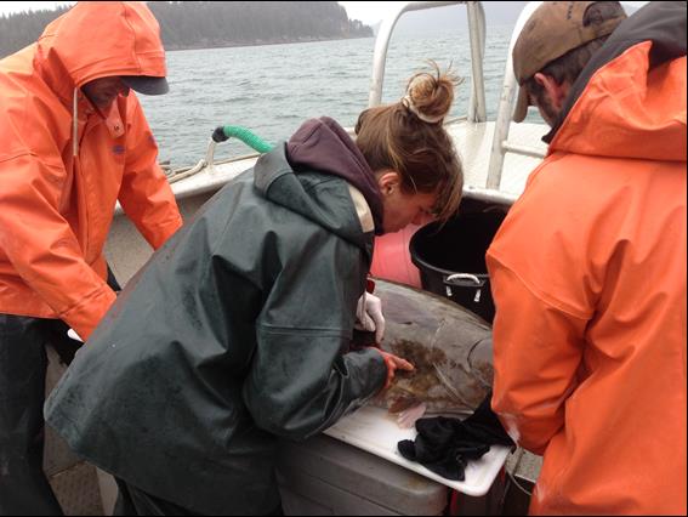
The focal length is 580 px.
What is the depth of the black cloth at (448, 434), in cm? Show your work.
Edge pixels: (403, 457), (494, 412)
Physical size: about 28.3 cm
Apparent size = sqrt((494 - 403)^2 + (457 - 412)^2) = 102 px
Depth = focal length * physical size / apparent size = 580 * 28.3 / 102 = 160.9 cm
